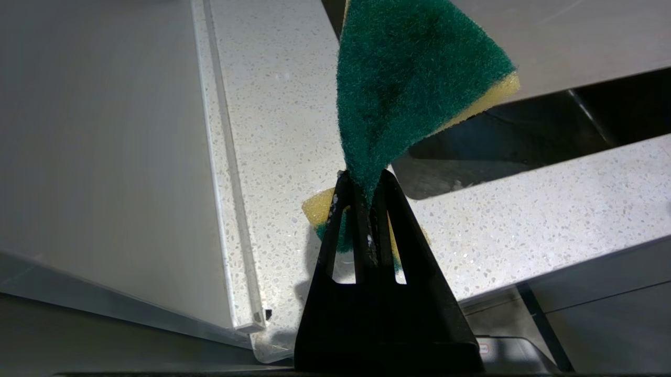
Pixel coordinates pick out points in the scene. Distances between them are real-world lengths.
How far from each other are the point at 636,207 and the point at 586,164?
0.059 meters

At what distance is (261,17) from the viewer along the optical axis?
18.79 inches

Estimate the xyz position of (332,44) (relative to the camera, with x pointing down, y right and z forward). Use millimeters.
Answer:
(-195, -6, 442)

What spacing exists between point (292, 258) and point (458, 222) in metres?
0.163

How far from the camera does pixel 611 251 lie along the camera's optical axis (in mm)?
311

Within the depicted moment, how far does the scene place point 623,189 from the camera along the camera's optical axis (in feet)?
1.111

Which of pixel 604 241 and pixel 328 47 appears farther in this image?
pixel 328 47

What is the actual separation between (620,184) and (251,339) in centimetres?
38.9

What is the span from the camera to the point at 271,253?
1.019 feet

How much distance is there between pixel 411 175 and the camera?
0.359 metres

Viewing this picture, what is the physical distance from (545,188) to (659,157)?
0.135 metres

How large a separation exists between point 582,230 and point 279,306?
0.293 m

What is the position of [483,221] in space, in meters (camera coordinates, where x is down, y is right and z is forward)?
(0.028, 0.141, 0.327)

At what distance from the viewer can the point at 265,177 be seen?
13.77 inches

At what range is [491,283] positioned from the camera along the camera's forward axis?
300mm

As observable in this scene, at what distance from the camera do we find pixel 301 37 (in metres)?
0.456

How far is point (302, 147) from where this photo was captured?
1.205 feet

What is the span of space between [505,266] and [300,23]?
40.3 cm

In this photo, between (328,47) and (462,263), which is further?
(328,47)

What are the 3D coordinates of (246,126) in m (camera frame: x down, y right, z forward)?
(-0.076, -0.103, 0.383)
